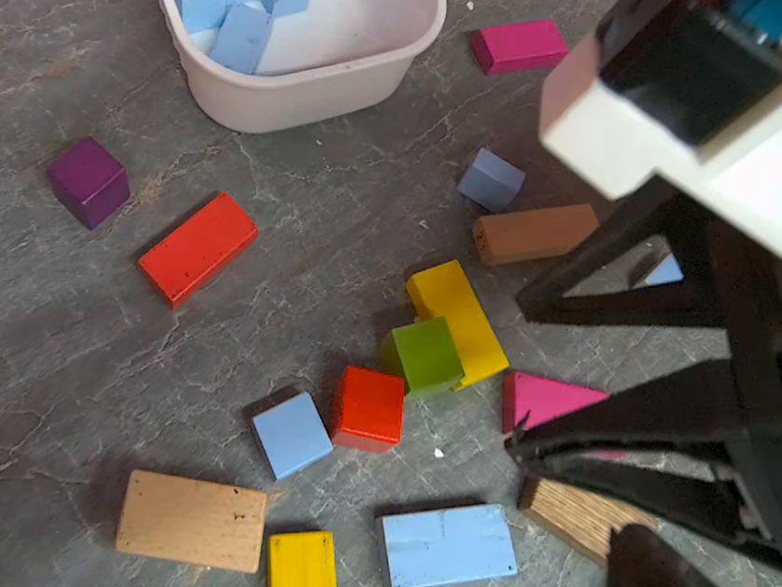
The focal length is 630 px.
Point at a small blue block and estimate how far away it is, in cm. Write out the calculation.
Position in the image: (452, 545)
Edges: (386, 555), (509, 537)
Size in the image = sqrt((509 - 386)**2 + (555 - 537)**2) = 124 px
Real size ~ 5.9 cm
Distance from the camera = focal length * real size / size in the image = 630 * 5.9 / 124 = 30.0 cm
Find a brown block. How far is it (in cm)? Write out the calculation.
Position in the image: (190, 522)
Edges: (122, 509), (263, 533)
Size in the image = sqrt((263 - 122)**2 + (533 - 509)**2) = 143 px
Real size ~ 6.0 cm
Distance from the camera = focal length * real size / size in the image = 630 * 6.0 / 143 = 26.4 cm
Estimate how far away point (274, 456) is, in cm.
29.4
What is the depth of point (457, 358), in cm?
31.3
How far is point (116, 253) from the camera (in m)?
0.342
